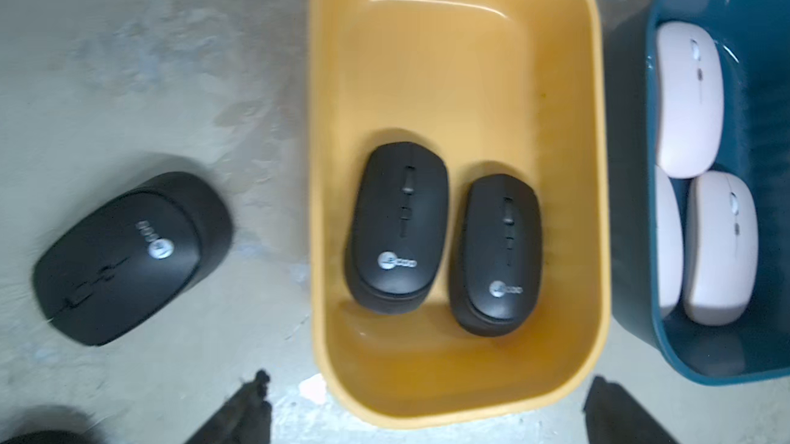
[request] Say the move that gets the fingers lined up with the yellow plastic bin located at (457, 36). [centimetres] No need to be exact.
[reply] right 1 cm, up 4 cm
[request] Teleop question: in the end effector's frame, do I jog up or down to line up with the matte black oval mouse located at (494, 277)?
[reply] down
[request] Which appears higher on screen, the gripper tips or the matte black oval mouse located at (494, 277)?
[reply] the matte black oval mouse located at (494, 277)
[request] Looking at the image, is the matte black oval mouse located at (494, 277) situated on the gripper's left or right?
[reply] right
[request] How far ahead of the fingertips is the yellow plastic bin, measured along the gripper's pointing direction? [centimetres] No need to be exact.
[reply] about 22 cm
